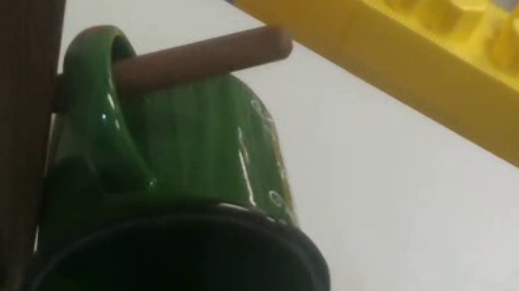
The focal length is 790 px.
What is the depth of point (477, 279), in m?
0.595
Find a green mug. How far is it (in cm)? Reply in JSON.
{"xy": [175, 279], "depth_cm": 27.9}
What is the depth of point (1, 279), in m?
0.242
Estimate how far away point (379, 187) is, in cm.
61.9
